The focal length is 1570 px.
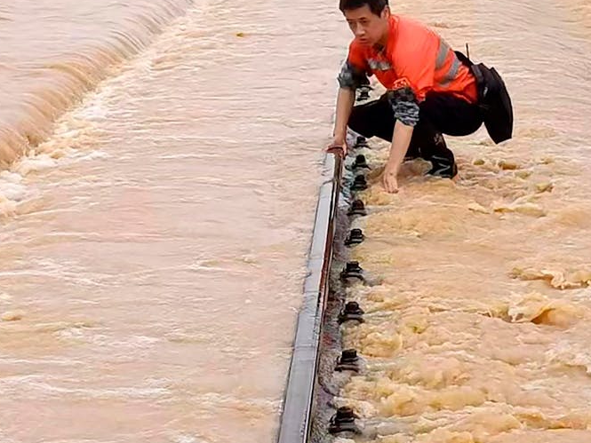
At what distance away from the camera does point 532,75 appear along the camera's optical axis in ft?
38.4

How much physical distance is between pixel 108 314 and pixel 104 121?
182 inches

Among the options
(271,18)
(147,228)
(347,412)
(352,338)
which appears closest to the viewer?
(347,412)

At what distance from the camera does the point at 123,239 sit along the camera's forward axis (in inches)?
282

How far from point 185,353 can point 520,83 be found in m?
6.22

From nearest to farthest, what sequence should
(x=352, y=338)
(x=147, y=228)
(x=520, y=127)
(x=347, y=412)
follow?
(x=347, y=412), (x=352, y=338), (x=147, y=228), (x=520, y=127)

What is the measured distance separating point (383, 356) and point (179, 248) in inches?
70.0

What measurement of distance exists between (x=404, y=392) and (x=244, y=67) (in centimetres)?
790

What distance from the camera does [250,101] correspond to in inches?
432

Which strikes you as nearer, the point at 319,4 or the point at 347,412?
the point at 347,412

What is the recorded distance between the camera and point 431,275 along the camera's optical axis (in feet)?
21.0

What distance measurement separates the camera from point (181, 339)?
576 centimetres

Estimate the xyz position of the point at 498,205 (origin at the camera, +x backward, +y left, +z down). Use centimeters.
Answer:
(-754, -97, -8)

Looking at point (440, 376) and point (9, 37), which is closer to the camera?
point (440, 376)

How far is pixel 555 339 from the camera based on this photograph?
5.64 meters

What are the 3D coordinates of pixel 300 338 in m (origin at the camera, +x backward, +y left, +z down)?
(-5.46, -0.02, 0.41)

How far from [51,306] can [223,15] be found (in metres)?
10.9

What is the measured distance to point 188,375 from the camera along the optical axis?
5.39 metres

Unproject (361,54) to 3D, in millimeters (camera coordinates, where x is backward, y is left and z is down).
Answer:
(-7374, -307, -781)

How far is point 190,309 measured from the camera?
241 inches

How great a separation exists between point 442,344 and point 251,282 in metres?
1.16

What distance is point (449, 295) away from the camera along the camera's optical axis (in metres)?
6.14

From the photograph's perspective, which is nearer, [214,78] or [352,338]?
[352,338]
